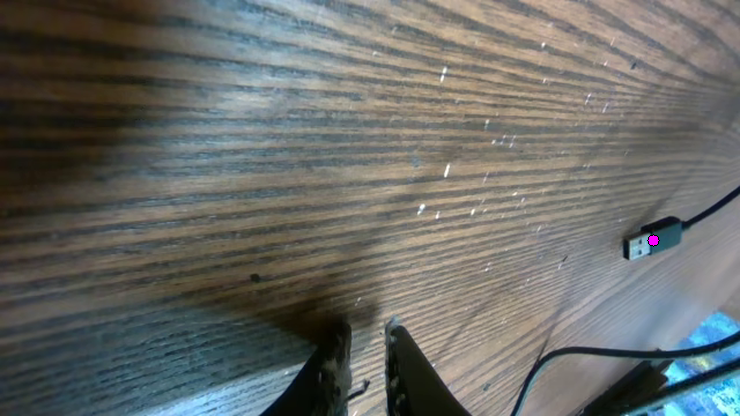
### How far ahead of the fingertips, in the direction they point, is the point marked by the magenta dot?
94 mm

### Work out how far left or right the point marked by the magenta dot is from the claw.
145 mm to the right

